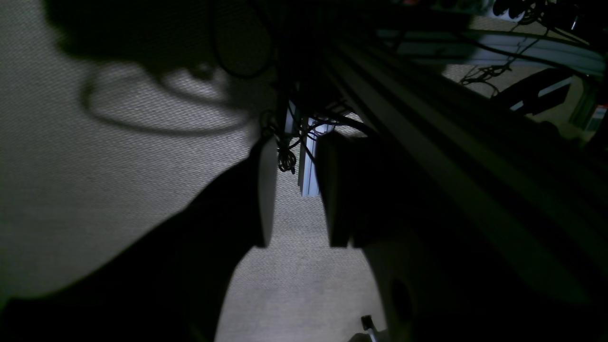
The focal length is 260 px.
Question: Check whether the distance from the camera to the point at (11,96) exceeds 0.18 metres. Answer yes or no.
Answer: Yes.

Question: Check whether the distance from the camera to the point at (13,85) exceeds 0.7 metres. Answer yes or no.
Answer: No.

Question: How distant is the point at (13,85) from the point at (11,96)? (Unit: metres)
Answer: ~0.018 metres

